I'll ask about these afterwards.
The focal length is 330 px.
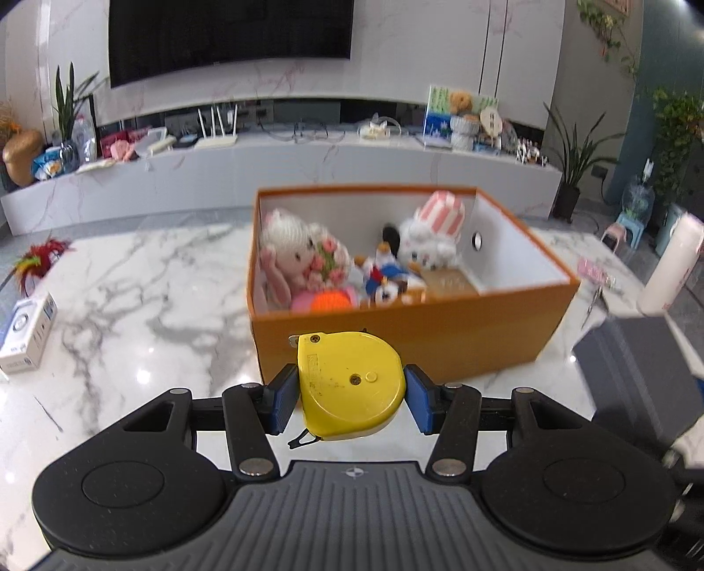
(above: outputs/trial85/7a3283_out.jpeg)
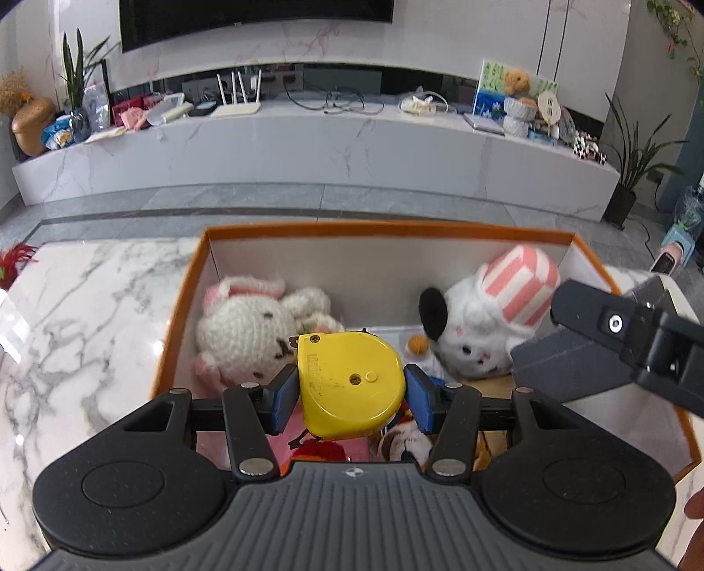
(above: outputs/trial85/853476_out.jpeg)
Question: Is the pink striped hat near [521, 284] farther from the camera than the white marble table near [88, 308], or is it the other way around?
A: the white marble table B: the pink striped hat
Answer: A

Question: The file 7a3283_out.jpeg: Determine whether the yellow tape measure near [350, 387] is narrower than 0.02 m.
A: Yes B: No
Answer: B

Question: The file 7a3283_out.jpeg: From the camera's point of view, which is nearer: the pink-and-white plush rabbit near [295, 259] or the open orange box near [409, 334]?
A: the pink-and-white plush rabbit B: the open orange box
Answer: B

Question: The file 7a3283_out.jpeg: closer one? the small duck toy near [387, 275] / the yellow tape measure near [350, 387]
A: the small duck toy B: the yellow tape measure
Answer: B

